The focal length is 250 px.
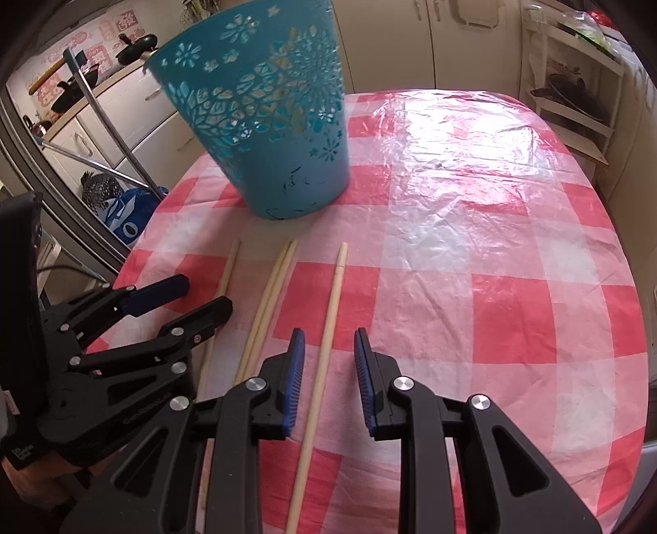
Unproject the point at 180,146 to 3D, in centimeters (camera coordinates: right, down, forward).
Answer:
(-74.3, -64.0, 96.9)

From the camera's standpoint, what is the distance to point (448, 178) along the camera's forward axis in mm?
183

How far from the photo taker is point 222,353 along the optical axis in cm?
14.5

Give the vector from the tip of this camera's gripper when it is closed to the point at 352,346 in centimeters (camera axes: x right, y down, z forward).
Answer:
(1.1, 0.2, 0.2)

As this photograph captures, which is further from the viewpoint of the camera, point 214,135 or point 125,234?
point 125,234

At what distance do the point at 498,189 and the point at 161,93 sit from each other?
53.15 inches

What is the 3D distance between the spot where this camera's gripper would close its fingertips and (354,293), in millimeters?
35

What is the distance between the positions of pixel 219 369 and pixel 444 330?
0.441ft

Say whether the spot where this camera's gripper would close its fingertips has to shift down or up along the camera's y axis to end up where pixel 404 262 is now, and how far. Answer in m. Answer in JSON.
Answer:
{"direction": "up", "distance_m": 0.044}

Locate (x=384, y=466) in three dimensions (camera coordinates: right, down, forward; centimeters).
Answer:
(2.6, 9.0, 9.2)

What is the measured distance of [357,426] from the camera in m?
0.107

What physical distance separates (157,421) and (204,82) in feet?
0.491

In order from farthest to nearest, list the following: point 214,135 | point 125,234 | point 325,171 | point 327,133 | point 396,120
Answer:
point 125,234
point 396,120
point 325,171
point 327,133
point 214,135

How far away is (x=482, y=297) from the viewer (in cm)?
12.7

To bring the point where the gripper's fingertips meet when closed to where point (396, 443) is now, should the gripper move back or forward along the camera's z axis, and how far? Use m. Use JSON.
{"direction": "back", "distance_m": 0.032}

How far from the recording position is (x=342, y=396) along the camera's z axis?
0.386 feet

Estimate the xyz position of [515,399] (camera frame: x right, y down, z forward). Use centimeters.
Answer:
(9.4, 6.3, 9.1)

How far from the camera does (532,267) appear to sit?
0.125 m

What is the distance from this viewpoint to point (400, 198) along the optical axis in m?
0.182

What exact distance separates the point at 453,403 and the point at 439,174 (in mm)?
180

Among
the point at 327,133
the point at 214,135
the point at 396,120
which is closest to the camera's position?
the point at 214,135

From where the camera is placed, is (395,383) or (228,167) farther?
(228,167)

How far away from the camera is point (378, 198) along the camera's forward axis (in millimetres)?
187

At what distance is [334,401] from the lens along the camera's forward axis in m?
0.117

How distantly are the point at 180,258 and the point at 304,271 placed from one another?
126mm

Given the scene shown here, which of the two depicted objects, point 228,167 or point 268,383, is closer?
point 268,383

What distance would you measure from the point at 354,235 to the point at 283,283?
0.189 feet
